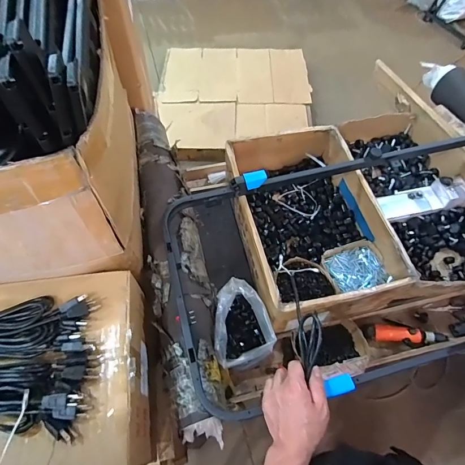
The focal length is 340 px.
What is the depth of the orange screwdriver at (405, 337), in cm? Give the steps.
Edges: (363, 326), (448, 340)
Actual size parallel to the image plane ~ 22.3 cm
Apparent size = sqrt((448 - 363)**2 + (340 - 326)**2) = 86 px
Distance = focal length * actual size / apparent size = 340 * 22.3 / 86 = 88.2 cm
